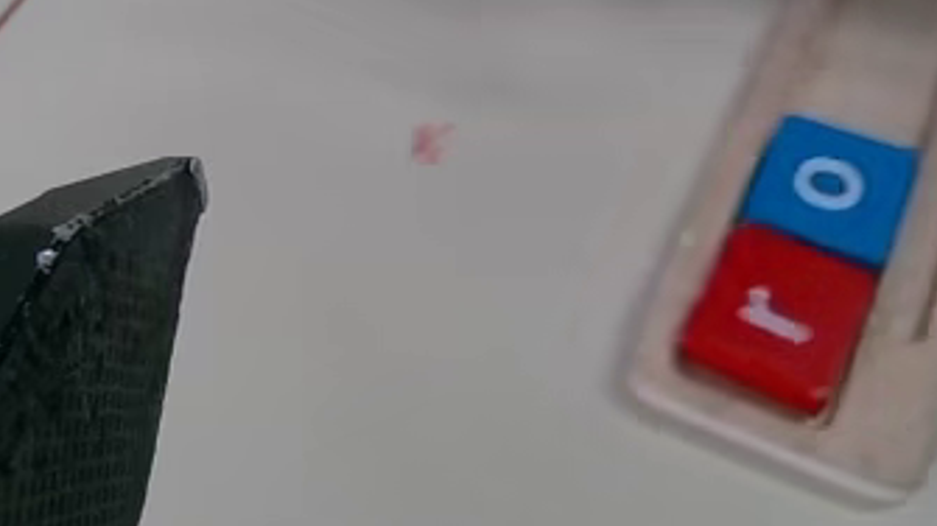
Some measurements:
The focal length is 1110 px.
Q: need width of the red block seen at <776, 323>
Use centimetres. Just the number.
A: 3.0
